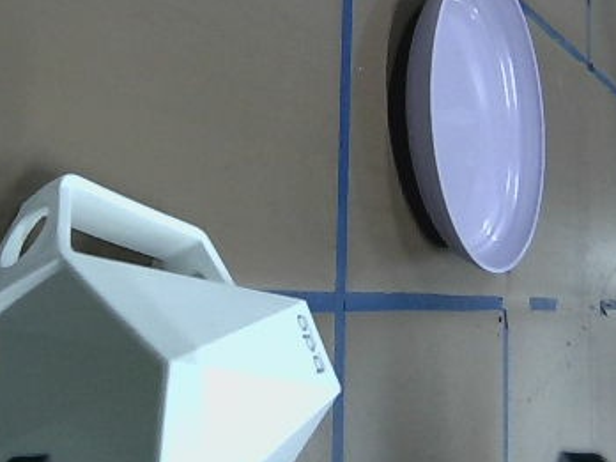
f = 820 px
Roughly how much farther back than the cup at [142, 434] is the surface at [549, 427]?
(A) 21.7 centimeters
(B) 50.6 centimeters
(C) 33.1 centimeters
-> B
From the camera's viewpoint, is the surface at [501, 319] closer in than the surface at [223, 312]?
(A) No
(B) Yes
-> A
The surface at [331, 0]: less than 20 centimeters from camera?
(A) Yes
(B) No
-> B
